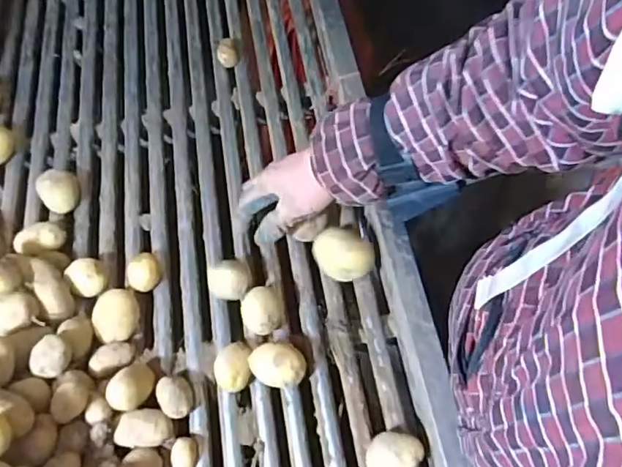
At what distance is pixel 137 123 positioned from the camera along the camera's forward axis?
730mm

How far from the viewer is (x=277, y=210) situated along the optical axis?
541mm

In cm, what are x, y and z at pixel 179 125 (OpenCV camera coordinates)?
(-17.1, -14.1, 71.6)

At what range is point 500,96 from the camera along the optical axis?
15.53 inches

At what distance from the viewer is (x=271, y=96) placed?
70.8cm

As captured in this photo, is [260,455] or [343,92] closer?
[260,455]

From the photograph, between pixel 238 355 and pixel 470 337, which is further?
pixel 238 355

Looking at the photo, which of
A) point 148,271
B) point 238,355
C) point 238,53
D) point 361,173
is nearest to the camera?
point 361,173

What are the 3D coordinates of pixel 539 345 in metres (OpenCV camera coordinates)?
(0.111, 0.055, 0.268)

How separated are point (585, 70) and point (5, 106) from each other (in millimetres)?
735

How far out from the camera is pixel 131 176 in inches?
26.83

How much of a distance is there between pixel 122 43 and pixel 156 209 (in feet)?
0.994

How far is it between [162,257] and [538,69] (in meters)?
0.438

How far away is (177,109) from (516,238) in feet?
1.535

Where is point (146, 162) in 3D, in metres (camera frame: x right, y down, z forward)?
(-0.211, -0.091, 0.705)

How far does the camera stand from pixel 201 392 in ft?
1.783

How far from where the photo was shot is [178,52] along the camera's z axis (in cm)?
75.3

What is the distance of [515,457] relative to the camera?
0.292m

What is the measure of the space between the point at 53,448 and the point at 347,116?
15.13 inches

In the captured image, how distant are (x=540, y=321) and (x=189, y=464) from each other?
361mm

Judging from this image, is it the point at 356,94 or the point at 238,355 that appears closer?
the point at 238,355

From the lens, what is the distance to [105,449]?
493mm

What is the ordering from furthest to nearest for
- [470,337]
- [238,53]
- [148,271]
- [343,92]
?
[238,53], [343,92], [148,271], [470,337]
